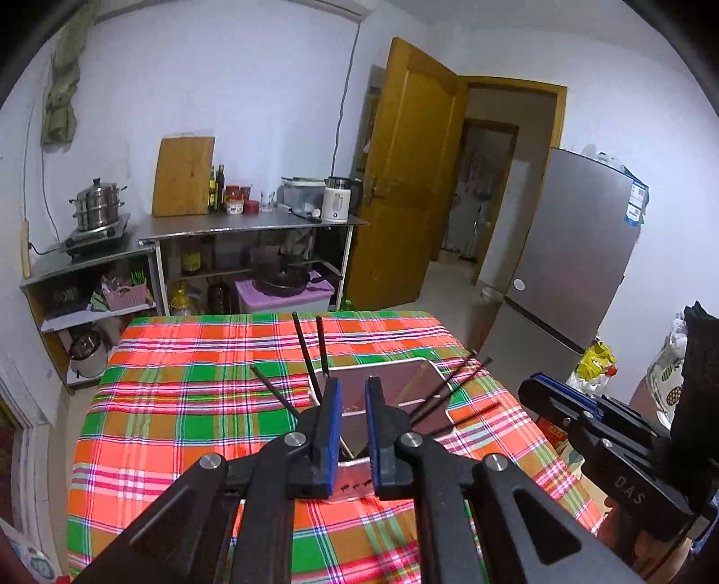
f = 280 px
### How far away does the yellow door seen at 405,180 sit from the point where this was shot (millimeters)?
1648 mm.

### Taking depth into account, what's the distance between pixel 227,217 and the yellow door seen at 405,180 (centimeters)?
113.0 cm.

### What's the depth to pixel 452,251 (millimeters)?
3714 mm.

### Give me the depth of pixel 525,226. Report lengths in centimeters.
244.5 cm.

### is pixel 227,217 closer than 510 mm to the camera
Nope.

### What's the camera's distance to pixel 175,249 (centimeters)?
122.3 cm.

